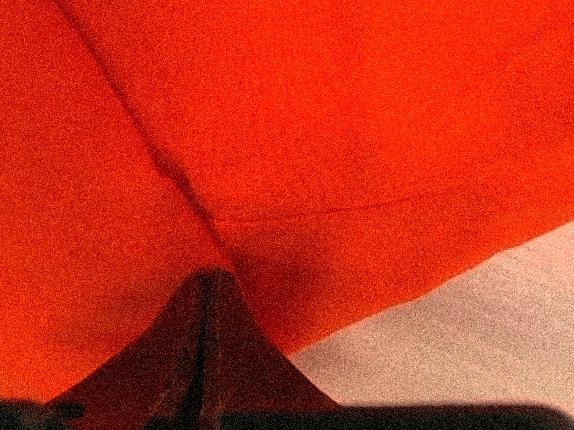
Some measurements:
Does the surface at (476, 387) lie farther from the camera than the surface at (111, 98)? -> Yep
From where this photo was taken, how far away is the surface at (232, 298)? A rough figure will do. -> Approximately 13cm
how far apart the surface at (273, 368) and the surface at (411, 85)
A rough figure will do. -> Approximately 7cm
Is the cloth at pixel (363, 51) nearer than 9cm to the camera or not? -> Nope
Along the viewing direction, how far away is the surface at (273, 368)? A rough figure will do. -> Approximately 9cm
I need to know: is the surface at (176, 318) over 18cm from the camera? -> Nope
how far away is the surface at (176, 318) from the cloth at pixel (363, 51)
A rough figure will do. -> Approximately 7cm
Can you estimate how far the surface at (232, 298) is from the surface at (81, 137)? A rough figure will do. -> Approximately 5cm
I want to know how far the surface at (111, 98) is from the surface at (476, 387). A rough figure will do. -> Approximately 12cm
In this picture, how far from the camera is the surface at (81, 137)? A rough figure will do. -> Approximately 14cm
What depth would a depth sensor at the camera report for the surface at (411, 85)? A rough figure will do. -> Approximately 14cm
